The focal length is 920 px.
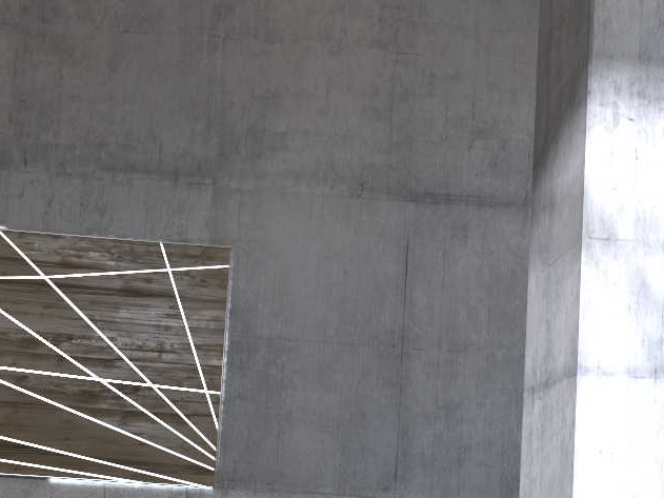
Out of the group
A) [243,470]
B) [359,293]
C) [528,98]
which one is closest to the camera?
[243,470]

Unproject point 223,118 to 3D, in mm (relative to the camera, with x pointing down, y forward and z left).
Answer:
(-814, 6157, 698)

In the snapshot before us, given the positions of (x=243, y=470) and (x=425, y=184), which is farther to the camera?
(x=425, y=184)

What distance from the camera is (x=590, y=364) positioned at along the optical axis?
240cm

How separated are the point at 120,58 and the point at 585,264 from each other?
443 cm

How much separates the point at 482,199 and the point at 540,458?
3.66 metres

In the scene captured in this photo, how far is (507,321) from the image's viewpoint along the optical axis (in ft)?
19.5

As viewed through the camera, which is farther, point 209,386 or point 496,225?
point 496,225

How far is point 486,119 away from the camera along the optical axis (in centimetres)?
630

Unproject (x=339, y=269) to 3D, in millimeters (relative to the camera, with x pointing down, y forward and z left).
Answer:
(130, 5947, -45)

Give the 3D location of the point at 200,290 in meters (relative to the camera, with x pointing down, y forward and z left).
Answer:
(0.25, 5.81, 0.82)

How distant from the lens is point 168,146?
608 centimetres

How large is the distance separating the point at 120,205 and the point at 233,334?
3.56 feet

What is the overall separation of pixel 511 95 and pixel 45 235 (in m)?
3.12

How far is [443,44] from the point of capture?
641 centimetres

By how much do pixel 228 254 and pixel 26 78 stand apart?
1.72 m

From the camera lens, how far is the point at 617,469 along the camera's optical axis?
7.64 feet

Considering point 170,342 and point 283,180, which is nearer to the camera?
point 170,342

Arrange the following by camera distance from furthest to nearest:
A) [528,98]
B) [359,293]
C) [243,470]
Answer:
1. [528,98]
2. [359,293]
3. [243,470]

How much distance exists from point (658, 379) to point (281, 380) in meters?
3.55

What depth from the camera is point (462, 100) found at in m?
6.32

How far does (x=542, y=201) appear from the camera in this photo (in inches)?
115

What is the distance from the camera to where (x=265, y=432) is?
221 inches
